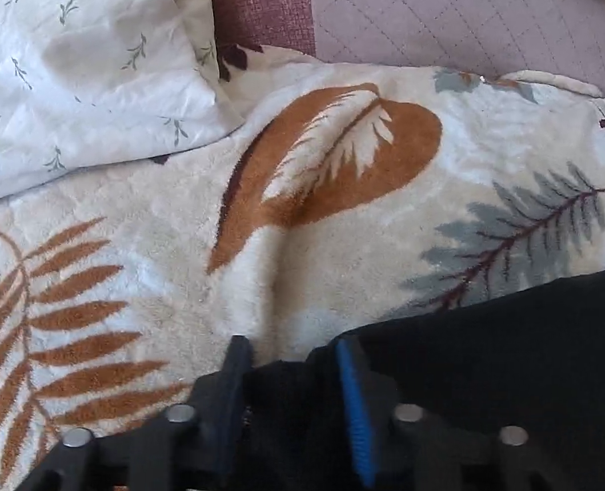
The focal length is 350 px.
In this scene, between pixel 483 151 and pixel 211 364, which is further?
pixel 483 151

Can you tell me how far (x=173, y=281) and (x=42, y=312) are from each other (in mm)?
70

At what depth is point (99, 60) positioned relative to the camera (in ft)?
0.50

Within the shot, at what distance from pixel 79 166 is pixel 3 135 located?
58 mm

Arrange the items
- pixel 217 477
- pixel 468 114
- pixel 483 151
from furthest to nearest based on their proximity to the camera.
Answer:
pixel 468 114
pixel 483 151
pixel 217 477

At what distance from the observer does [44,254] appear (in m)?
0.15

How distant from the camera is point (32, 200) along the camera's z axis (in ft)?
0.53

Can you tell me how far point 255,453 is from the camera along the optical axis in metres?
0.10

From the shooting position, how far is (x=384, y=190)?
17.4cm

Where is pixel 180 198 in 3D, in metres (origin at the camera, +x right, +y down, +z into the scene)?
(-0.062, -0.024, 0.170)

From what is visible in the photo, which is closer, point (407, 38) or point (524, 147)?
point (524, 147)

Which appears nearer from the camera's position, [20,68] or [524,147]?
[20,68]

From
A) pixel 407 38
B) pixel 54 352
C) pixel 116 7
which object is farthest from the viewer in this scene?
pixel 407 38

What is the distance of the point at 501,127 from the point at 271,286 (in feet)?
0.64

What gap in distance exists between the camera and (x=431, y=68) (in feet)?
0.84

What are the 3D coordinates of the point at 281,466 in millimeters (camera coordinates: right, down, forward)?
(-6, 68, 93)

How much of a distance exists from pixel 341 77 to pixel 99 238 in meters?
0.19

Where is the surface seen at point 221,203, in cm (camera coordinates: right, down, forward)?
(-4.0, -2.1, 16.9)

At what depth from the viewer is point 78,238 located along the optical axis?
154 millimetres

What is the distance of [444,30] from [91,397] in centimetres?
34.5

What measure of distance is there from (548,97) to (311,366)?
0.31 m

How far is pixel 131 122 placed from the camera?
17.0 cm

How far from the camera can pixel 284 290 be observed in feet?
0.46
